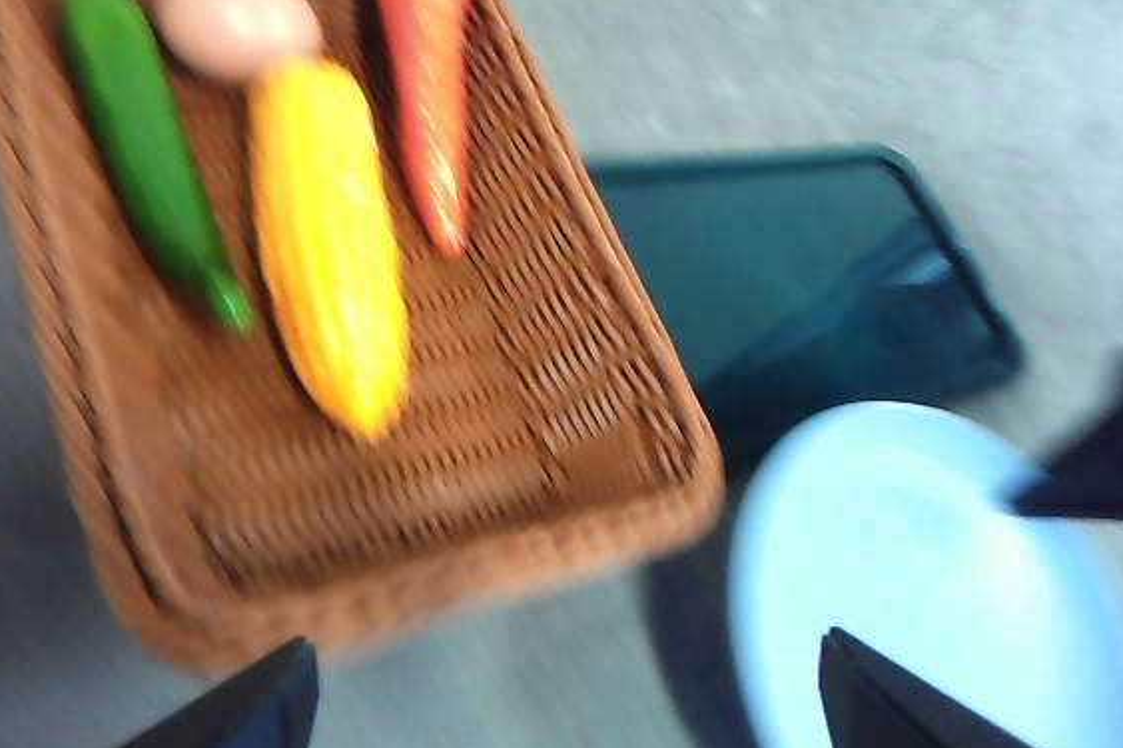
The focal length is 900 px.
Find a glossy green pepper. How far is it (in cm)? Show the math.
Pixel: (148, 140)
Edges: (105, 167), (186, 138)
Size in the image = √((186 − 105)² + (167 − 138)²) = 86 px
True size ≈ 2.9 cm
Distance = focal length × true size ÷ size in the image = 900 × 2.9 ÷ 86 = 30.3 cm
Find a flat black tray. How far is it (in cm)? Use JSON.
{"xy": [796, 282], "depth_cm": 47.4}
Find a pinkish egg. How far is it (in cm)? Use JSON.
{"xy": [240, 12], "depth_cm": 33.7}
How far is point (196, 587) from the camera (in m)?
0.241
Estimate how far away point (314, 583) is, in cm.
29.8
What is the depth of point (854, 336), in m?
0.474
